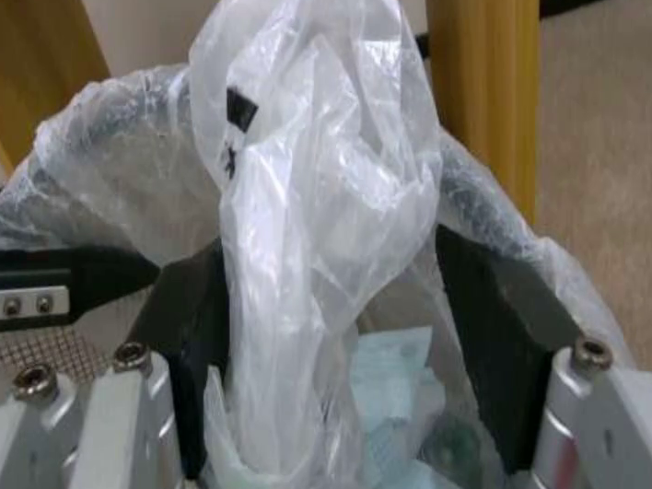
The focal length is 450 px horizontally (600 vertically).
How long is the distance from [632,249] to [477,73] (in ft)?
0.928

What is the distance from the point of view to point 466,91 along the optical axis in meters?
0.591

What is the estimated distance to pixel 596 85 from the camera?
0.919m

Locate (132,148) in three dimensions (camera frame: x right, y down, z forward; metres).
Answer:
(-0.065, -0.024, 0.150)

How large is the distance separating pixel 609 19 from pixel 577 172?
561 millimetres

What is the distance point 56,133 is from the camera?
0.150 metres

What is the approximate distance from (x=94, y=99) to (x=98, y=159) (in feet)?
0.051

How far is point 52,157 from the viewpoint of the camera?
0.497ft

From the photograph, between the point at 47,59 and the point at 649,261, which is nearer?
the point at 649,261

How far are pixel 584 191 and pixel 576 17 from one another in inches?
25.17

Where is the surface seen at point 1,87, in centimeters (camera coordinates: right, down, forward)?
(-45.8, -16.6, 62.0)

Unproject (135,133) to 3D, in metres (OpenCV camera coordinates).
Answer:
(-0.063, -0.027, 0.147)

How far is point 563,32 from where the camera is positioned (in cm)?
112.6

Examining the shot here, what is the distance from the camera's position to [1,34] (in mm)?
636

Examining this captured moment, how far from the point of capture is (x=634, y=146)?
75.0 cm

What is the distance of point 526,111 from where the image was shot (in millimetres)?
488

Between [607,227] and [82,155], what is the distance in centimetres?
68.4

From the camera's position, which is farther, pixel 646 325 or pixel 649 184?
pixel 649 184

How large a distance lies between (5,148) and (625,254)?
33.23 inches

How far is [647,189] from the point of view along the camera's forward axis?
0.670 m

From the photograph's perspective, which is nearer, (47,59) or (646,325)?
(646,325)
